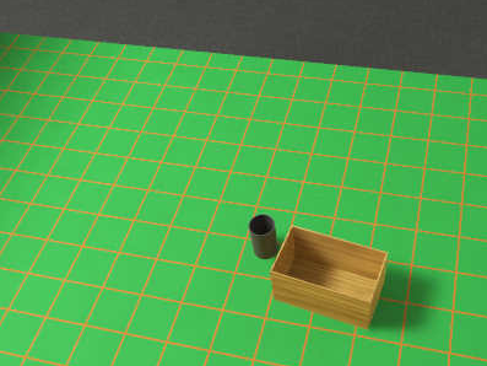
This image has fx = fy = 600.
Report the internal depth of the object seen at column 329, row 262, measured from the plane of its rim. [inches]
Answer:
2.6
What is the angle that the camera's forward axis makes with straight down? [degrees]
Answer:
40
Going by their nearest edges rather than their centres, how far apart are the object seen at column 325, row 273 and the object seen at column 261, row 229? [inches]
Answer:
0.9
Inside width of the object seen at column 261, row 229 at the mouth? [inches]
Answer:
1.2
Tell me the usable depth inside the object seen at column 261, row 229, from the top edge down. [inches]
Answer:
2.1
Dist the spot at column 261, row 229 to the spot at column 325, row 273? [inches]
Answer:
4.0
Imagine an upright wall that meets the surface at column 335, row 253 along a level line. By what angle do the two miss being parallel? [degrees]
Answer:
0
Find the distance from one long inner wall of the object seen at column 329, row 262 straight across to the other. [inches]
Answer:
2.7
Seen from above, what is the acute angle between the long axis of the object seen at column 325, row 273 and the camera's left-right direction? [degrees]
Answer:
24
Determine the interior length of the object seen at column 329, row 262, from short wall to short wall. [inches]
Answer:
4.7
